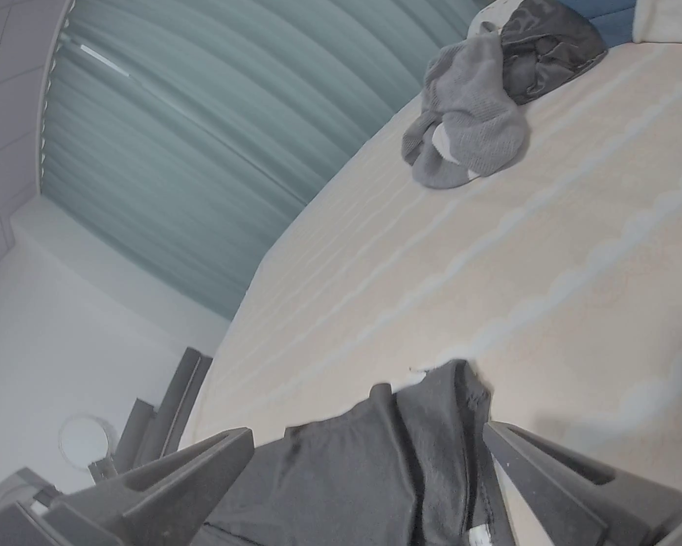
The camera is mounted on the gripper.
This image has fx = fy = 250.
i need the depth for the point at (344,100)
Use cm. approx. 125.1 cm
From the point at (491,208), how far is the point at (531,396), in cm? approx. 16.5 cm
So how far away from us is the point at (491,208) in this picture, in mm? approx. 204 mm
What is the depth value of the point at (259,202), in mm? approx. 1708 mm
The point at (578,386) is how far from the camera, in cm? approx. 8.2 cm
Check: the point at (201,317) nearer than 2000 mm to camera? no
